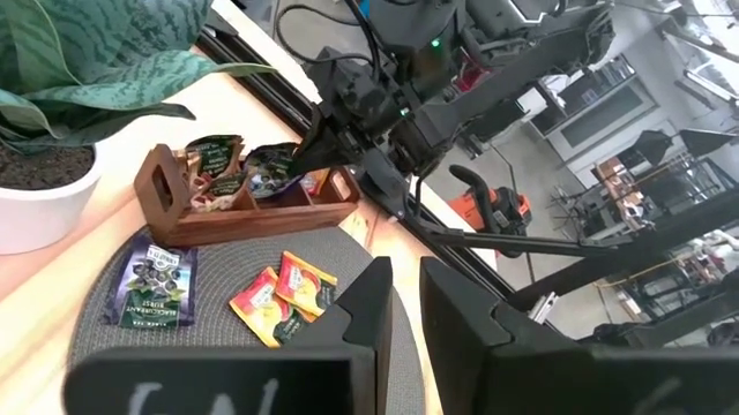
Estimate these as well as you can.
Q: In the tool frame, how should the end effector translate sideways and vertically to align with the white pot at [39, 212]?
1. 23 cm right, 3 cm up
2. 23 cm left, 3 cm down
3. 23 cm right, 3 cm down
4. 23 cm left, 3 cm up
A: 2.
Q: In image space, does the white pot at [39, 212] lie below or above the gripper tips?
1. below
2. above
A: 2.
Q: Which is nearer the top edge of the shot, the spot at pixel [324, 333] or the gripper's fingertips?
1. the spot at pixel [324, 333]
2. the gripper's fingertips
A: 2.
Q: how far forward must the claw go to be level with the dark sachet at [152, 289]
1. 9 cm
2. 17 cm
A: 2.
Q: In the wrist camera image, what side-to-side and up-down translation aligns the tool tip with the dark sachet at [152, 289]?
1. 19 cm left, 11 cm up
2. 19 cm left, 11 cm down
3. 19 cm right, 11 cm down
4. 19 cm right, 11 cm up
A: 2.
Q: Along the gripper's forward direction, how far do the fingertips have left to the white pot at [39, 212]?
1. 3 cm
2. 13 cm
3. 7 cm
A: 2.
